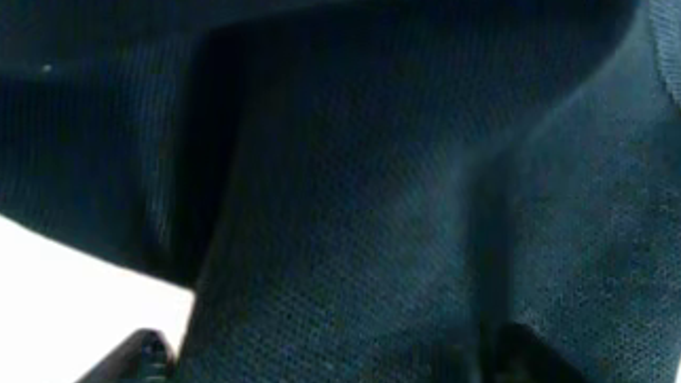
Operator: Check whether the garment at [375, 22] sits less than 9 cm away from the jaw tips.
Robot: Yes.
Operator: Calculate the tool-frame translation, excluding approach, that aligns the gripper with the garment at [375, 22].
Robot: 0.8 cm to the right, 4.7 cm up.
